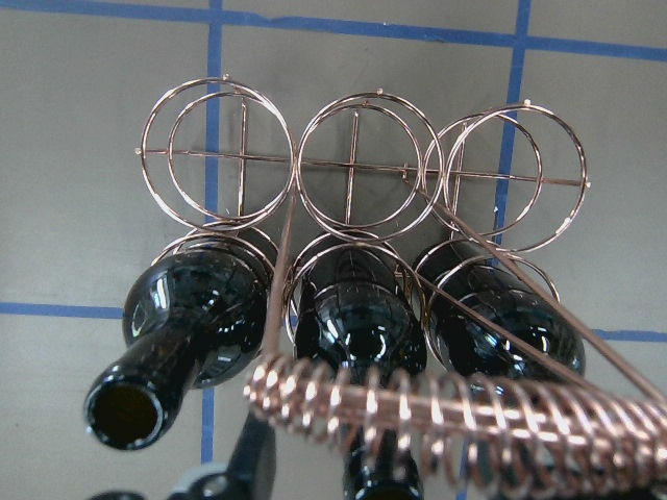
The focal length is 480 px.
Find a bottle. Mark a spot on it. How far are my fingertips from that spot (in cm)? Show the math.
Where the fingertips would meet: pixel (372, 427), depth ≈ 16.0 cm
Bottle: pixel (195, 307), depth ≈ 21.9 cm
Forward = object depth - fingertip depth = 21.9 - 16.0 = 5.9 cm
Right of the fingertips ≈ -7.6 cm
Down from the fingertips ≈ -3.2 cm
Total distance = √(forward² + right² + down²) = √(5.9² + (-7.6)² + (-3.2)²) = 10.1 cm
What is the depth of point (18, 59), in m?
0.360
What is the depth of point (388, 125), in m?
0.382
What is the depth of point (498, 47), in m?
0.376
